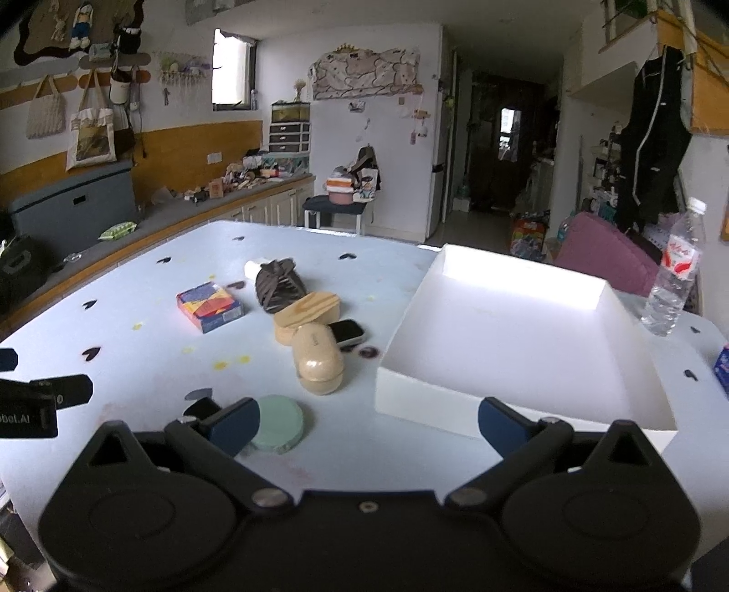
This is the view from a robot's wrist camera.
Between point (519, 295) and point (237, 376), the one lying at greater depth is point (519, 295).
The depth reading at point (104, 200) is 1.3 metres.
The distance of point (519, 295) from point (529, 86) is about 4.3 metres.
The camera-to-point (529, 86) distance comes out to 3.2 metres.
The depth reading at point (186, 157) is 2.1 metres.
